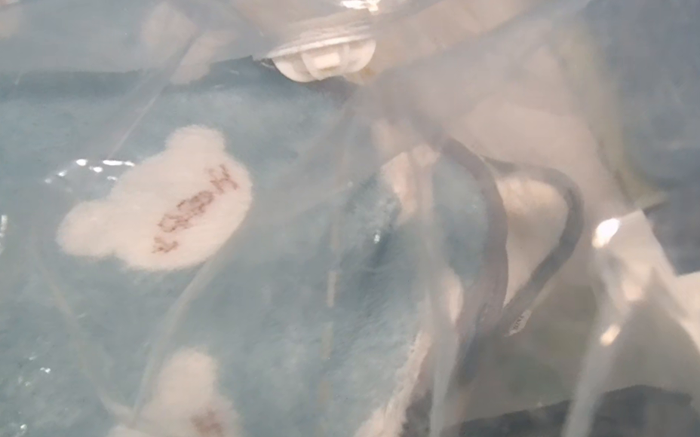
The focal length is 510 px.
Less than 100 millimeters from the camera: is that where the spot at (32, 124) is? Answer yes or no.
no
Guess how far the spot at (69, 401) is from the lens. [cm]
18.9 centimeters
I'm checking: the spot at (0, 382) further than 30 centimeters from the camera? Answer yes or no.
no
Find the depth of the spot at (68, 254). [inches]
8.3 inches
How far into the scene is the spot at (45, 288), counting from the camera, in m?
0.205 meters
